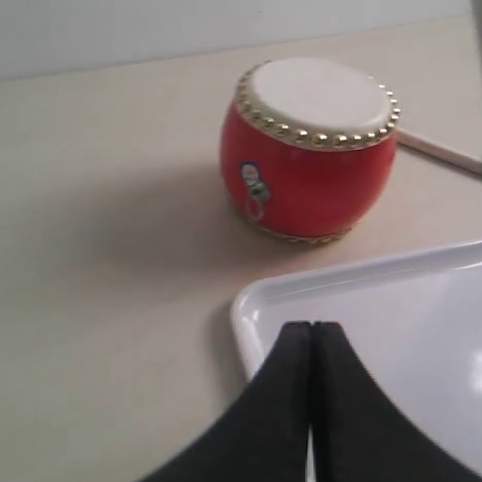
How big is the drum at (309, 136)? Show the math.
True span ≈ 14.5 cm
Edge pixels: (281, 236), (331, 62)
Span in pixels = sqrt((331 - 281)^2 + (236 - 62)^2) = 181 px
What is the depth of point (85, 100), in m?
0.51
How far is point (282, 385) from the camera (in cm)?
8.6
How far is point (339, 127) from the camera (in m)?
0.34
